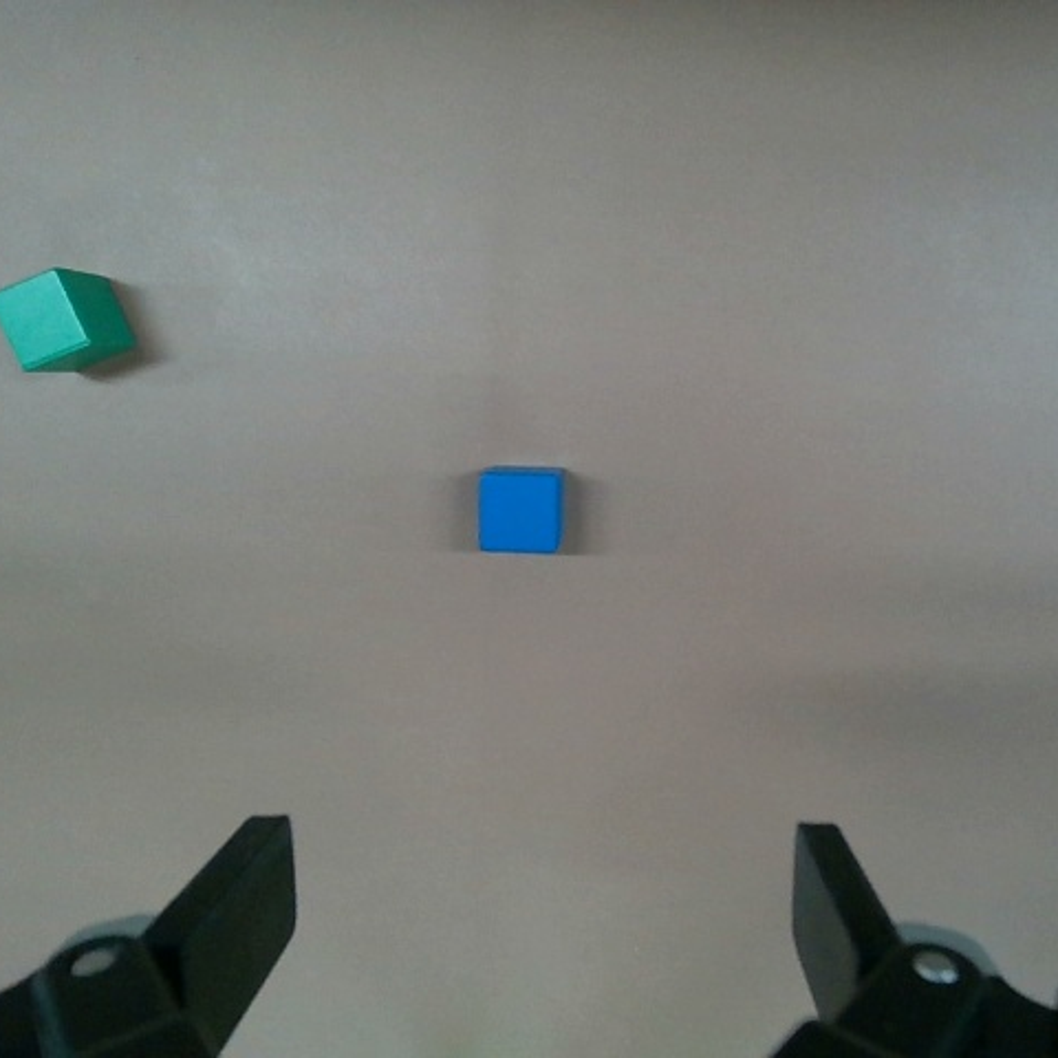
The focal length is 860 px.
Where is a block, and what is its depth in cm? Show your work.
Pixel: (62, 320)
Opposite edges: (43, 274), (82, 368)
Span in pixels = √((82 - 43)² + (368 - 274)²) = 102 px
Real span ≈ 5.9 cm
Distance = focal length · real span / span in pixels = 860 · 5.9 / 102 = 49.7 cm
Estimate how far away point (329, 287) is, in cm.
55.4
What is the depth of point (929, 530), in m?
0.571
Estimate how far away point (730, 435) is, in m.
0.563
